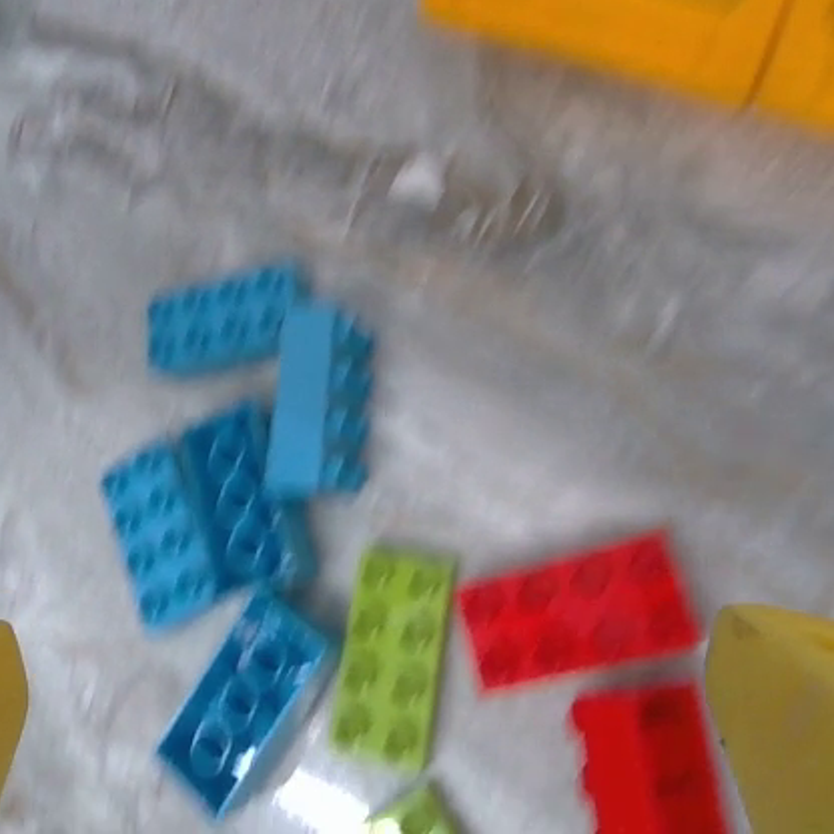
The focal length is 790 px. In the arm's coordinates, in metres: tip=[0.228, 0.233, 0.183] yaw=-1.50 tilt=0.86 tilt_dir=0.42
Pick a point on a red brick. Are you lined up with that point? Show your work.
Red brick: pixel (578, 612)
Going straight down, the gripper lands at: (558, 638)
Error right in the picture ≈ 0.006 m
Error up in the picture ≈ 0.007 m
Picture right, in the arm's axes = (cos(yaw), sin(yaw)) = (cos(-1.50), sin(-1.50)) = (0.071, -0.997)
Picture up, in the arm's axes = (-sin(yaw), cos(yaw)) = (0.997, 0.071)
Move = error right × picture right + error up × picture up = 0.006 × (0.071, -0.997) + 0.007 × (0.997, 0.071) = (0.007, -0.005) m
Goal = tip + move = (0.228, 0.233) + (0.007, -0.005) = (0.235, 0.228) m
Distance to move = √(0.007² + (-0.005)²) = 0.009 m
Lined up (within 0.02 m)? 0.009 < 0.02, so yes
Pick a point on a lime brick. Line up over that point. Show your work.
Lime brick: pixel (393, 656)
Going straight down, the gripper lands at: (558, 638)
Error right in the picture ≈ -0.053 m
Error up in the picture ≈ -0.004 m
Picture right, in the arm's axes = (cos(yaw), sin(yaw)) = (cos(-1.50), sin(-1.50)) = (0.071, -0.997)
Picture up, in the arm's axes = (-sin(yaw), cos(yaw)) = (0.997, 0.071)
Move = error right × picture right + error up × picture up = -0.053 × (0.071, -0.997) + (-0.004) × (0.997, 0.071) = (-0.008, 0.053) m
Goal = tip + move = (0.228, 0.233) + (-0.008, 0.053) = (0.220, 0.286) m
Distance to move = √((-0.008)² + 0.053²) = 0.054 m
Already lined up (within 0.02 m)? 0.054 ≥ 0.02, so no
